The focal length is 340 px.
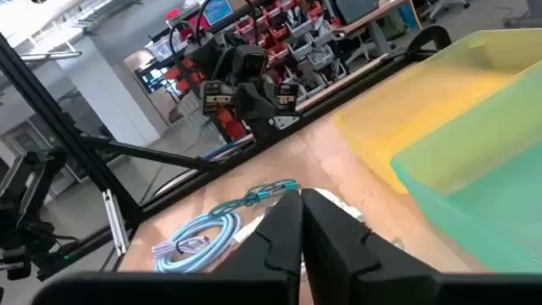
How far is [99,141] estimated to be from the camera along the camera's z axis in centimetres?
71.3

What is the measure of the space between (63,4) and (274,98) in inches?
173.03

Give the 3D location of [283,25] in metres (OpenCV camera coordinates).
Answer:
(0.085, -0.855, 2.242)

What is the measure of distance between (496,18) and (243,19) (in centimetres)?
242.3

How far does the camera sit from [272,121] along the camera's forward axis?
76.2 centimetres

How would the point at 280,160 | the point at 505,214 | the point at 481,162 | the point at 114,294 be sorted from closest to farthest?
the point at 114,294 < the point at 505,214 < the point at 481,162 < the point at 280,160

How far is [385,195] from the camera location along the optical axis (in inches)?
15.47

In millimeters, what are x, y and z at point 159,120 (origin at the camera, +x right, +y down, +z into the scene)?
(-1759, -513, 5280)

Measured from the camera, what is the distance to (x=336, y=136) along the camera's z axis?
610mm

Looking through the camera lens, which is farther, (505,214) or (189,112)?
(189,112)

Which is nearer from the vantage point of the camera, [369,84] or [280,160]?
[280,160]

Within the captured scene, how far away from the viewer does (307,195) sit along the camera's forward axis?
10.1cm

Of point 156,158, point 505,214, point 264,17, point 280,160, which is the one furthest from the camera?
point 264,17

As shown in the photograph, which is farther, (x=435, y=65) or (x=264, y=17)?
(x=264, y=17)

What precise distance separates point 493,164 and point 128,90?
5426 mm

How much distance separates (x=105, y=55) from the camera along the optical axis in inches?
189.14

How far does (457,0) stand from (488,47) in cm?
436.9

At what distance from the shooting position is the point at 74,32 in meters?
4.60

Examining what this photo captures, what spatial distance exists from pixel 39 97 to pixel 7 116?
16.808 ft

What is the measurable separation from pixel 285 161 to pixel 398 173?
327mm

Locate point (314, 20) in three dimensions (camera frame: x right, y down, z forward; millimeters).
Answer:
(290, -877, 2210)

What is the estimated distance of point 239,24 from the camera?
2.27m

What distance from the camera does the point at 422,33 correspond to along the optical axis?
719 millimetres
